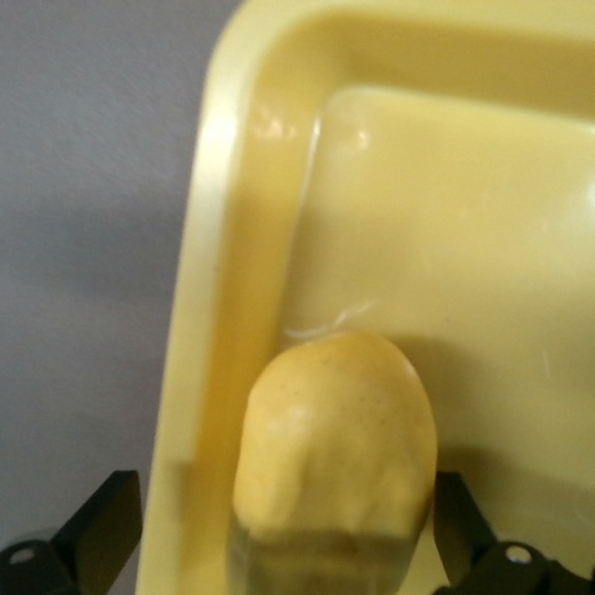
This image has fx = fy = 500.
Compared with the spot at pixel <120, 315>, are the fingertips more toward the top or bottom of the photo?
bottom
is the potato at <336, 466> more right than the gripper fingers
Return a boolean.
true
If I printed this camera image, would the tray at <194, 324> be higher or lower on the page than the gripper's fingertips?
higher
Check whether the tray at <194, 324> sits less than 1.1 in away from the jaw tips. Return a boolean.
false
